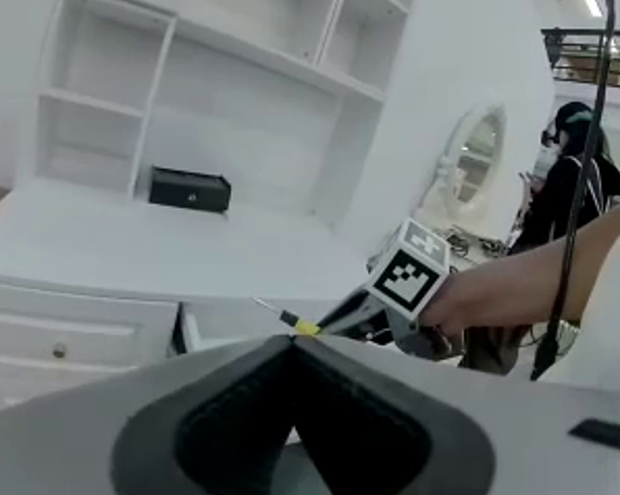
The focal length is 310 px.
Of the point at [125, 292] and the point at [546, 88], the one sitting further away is the point at [546, 88].
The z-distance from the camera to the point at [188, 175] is 35.5 in.
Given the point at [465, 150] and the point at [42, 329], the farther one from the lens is the point at [465, 150].
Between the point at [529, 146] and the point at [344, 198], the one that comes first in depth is the point at [344, 198].
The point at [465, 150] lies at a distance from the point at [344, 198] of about 39.1 in.
